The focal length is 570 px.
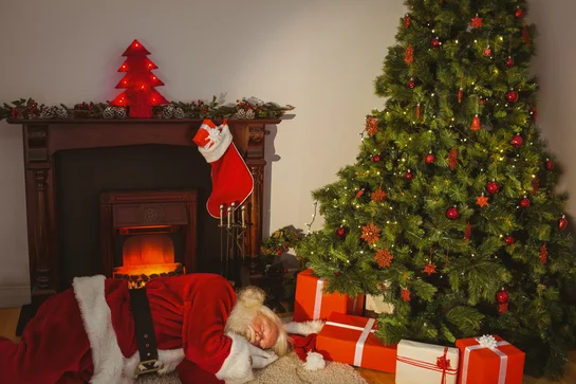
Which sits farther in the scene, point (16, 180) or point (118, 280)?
point (16, 180)

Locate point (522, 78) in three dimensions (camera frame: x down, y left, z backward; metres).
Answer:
(-0.58, -1.20, -2.91)

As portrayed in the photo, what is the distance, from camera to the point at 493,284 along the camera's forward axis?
278 centimetres

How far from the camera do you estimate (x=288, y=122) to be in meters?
4.01

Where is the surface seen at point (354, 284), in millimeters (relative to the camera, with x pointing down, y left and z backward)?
(497, -359, -3054)

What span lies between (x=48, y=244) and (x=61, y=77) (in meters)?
1.03

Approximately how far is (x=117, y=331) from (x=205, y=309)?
0.39 m

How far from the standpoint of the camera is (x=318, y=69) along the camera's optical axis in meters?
4.00

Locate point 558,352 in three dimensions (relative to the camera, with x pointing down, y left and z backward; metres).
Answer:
(0.82, -1.37, -2.87)

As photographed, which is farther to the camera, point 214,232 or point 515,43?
point 214,232

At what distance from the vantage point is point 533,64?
373 centimetres

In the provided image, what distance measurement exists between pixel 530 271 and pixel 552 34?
1.54m

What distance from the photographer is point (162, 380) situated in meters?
2.71

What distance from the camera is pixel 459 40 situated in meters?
2.94

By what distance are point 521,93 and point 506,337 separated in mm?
1299

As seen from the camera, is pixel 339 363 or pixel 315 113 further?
pixel 315 113

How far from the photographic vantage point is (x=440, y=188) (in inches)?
112

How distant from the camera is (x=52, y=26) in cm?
344

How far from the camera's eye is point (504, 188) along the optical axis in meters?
2.87

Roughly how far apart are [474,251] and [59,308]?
200cm

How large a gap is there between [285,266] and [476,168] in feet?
5.75

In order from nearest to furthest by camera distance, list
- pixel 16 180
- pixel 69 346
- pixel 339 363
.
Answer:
1. pixel 69 346
2. pixel 339 363
3. pixel 16 180

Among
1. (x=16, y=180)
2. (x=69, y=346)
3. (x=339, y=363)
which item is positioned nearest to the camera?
(x=69, y=346)
